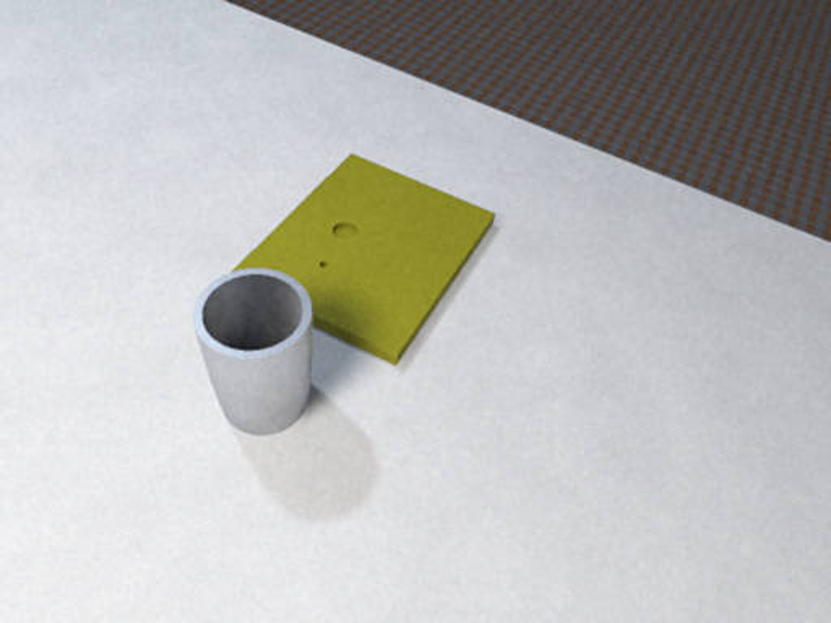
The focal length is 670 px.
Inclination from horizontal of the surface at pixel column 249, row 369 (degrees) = 89
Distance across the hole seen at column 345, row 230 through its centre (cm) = 2
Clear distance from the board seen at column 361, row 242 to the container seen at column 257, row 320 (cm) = 4
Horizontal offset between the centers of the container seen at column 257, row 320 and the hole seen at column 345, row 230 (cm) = 16
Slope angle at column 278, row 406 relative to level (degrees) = 87
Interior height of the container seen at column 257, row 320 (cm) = 9
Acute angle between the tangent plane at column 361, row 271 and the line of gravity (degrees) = 90
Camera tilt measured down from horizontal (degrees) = 50
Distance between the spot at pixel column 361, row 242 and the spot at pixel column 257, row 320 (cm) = 13
